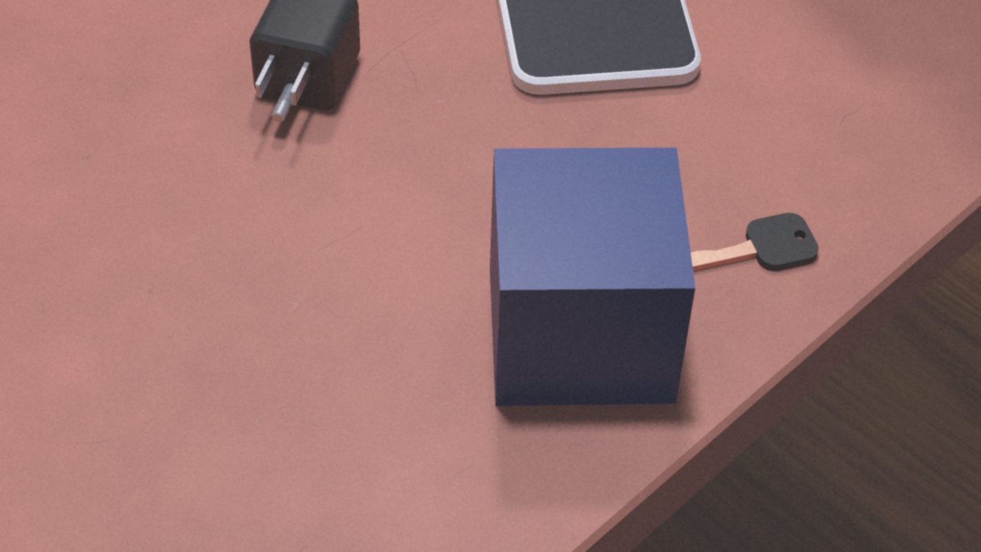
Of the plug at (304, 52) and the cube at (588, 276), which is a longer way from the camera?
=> The more distant is the plug.
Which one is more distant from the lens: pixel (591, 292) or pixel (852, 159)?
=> That would be pixel (852, 159).
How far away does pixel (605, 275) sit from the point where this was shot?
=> Looks like 54 cm.
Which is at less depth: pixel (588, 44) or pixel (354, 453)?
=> Pixel (354, 453), it seems.
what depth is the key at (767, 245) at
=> The key at (767, 245) sits about 62 cm away.
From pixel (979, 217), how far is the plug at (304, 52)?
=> ~24 cm
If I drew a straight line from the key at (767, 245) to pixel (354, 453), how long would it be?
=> Best guess: 16 cm.
